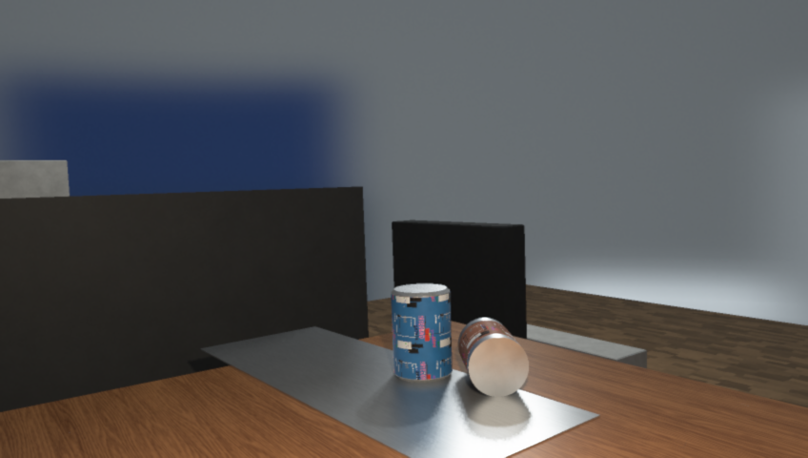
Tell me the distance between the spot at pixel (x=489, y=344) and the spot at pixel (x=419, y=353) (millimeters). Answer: 97
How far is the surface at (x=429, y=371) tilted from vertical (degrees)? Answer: 0
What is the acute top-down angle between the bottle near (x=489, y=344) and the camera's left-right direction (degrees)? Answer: 88
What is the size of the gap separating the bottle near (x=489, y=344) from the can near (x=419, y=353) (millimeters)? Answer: 9
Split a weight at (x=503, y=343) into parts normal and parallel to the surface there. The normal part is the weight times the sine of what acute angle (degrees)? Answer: 1
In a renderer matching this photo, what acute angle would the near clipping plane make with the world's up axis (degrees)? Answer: 4
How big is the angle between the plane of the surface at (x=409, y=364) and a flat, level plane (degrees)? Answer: 90
